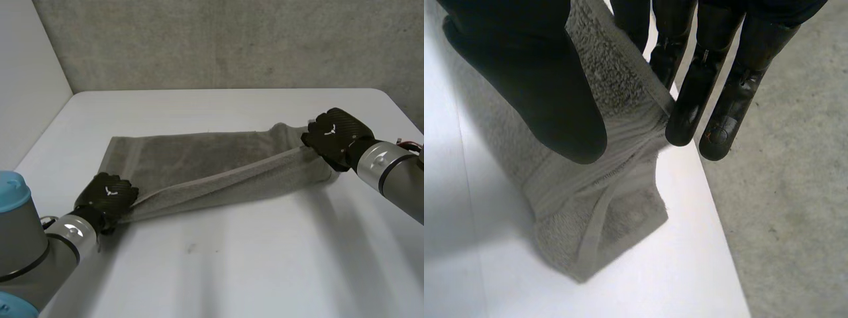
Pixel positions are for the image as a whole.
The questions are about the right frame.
From where the picture was taken, point 831,169 is about 19.9 inches away.
Point 751,294 lies at roughly 23.2 inches from the camera.
The distance between the lens and point 784,249 is 21.8 inches.
Measured in 3D, the distance from point 760,262 to point 751,294 is 3.1 inches.
The real-world distance between point 819,307 and point 809,31 is approximately 22.0 inches.
